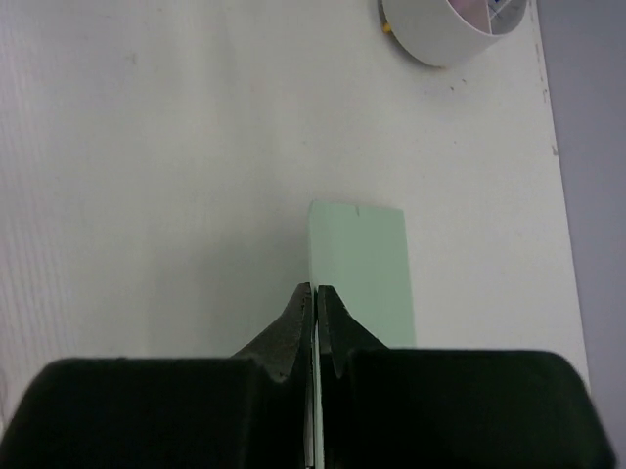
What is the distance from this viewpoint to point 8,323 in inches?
10.83

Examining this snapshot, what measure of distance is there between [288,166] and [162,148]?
116mm

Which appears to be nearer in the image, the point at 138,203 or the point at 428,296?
the point at 138,203

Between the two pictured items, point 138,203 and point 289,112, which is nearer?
point 138,203

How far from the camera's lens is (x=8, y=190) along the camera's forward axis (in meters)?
0.280

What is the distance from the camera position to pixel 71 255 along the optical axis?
29.5 centimetres

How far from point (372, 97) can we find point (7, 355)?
1.335ft

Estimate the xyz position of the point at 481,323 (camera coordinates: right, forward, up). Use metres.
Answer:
(0.208, 0.486, -0.110)

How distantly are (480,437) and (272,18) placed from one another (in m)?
0.430

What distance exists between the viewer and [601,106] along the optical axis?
1.732 ft

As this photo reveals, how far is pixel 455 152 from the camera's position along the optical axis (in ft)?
1.593

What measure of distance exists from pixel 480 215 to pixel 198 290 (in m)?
0.363

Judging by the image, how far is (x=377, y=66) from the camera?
0.439 metres

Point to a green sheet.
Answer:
(359,275)

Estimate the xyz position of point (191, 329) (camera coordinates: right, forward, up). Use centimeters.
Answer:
(-10.9, 33.0, -8.0)

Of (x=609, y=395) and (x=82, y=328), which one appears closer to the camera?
(x=82, y=328)

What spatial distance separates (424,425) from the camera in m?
0.031

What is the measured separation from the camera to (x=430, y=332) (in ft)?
1.469
